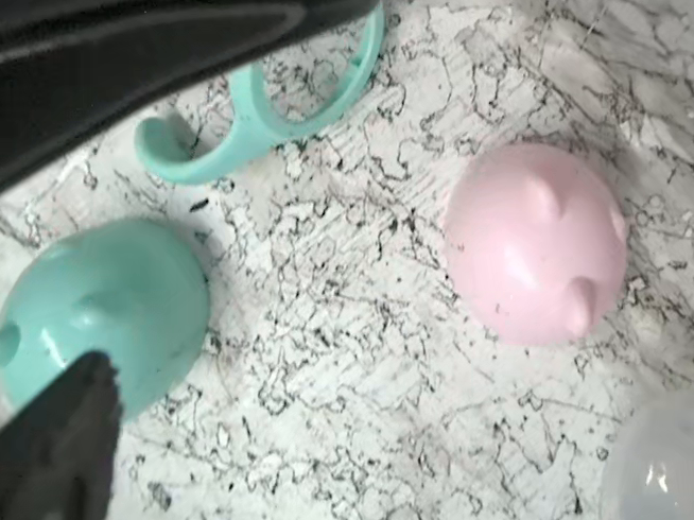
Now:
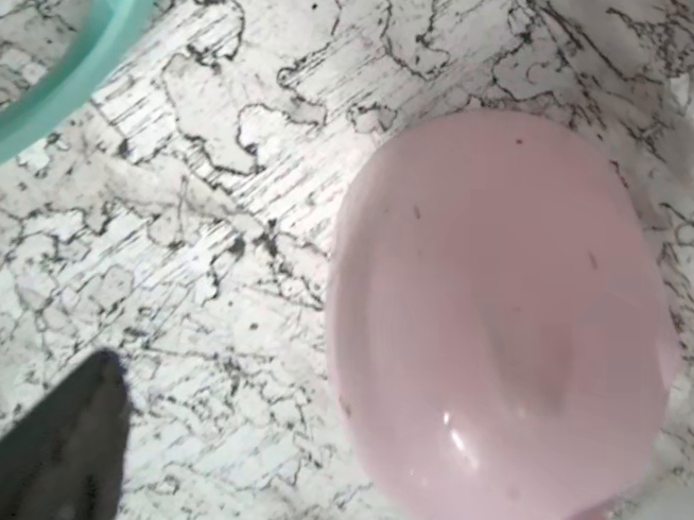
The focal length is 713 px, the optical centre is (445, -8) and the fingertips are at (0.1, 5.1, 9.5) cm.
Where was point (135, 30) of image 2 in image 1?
[356, 96]
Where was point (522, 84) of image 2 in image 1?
[543, 127]
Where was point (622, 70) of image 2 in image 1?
[593, 119]
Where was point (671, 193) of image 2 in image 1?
[629, 192]
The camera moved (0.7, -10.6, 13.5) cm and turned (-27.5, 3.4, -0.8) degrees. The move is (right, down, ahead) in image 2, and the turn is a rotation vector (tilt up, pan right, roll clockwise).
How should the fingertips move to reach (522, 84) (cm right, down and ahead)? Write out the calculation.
Match in image 1: (543, 127)
Lens distortion: small
With the camera's turn undone = (543, 127) rotated by (27.5, -3.4, 0.8) degrees = (502, -222)
Parallax in y = -222 - 84 = -306 px
Pixels from centre = -222 - (-8) = -214 px
Depth = (focal length × move down - pixels from centre × move ahead) / parallax = (713 × (-10.6) - (-214) × 13.5) / (-306) = (-7557.8 - (-2889)) / (-306) = -4668.8 / (-306) = 15.3 cm
Right of the camera ≈ 1.7 cm
Down from the camera ≈ 1.8 cm
From the fingertips = (right, down, depth) - fingertips = (1.7, 1.8, 15.3) - (0.1, 5.1, 9.5) = (1.6, -3.3, 5.8) cm
Is that point where the fingertips would close? no
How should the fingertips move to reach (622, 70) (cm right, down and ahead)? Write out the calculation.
Match in image 1: (593, 119)
Lens distortion: small
With the camera's turn undone = (593, 119) rotated by (27.5, -3.4, 0.8) degrees = (553, -229)
Parallax in y = -229 - 70 = -299 px
Pixels from centre = -229 - (-8) = -221 px
Depth = (focal length × move down - pixels from centre × move ahead) / parallax = (713 × (-10.6) - (-221) × 13.5) / (-299) = (-7557.8 - (-2983.5)) / (-299) = -4574.3 / (-299) = 15.3 cm
Right of the camera = (x - centre x) × depth / focal length = (622 - 445) × 15.3 / 713 = 3.8 cm
Down from the camera = (y - centre y) × depth / focal length = (70 - (-8)) × 15.3 / 713 = 1.7 cm
From the fingertips = (right, down, depth) - fingertips = (3.8, 1.7, 15.3) - (0.1, 5.1, 9.5) = (3.7, -3.4, 5.8) cm
Is that point where the fingertips would close? no
